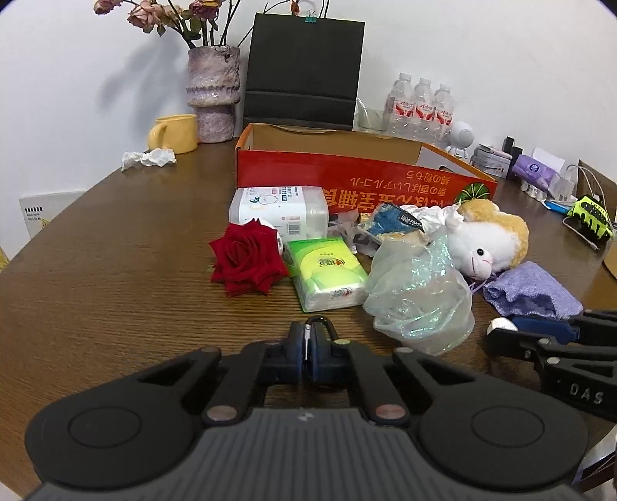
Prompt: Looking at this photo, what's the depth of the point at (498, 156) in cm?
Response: 71.3 cm

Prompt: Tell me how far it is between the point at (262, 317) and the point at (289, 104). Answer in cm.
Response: 56.7 cm

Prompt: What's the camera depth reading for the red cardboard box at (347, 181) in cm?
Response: 29.7 cm

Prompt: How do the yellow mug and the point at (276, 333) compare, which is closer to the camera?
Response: the point at (276, 333)

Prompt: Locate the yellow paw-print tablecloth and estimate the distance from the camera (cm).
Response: not in the image

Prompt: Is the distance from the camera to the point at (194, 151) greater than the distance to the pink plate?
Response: pink plate not visible

